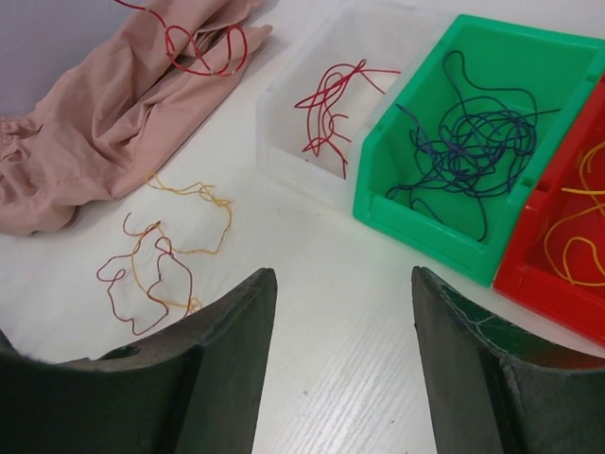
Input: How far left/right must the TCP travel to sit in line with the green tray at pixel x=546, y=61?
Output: Right by 15.3 cm
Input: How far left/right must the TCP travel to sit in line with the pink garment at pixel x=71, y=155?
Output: Left by 30.7 cm
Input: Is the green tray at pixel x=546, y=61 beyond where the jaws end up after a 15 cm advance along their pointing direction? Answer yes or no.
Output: Yes
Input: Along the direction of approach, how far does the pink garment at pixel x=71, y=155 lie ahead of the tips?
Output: 26.9 cm
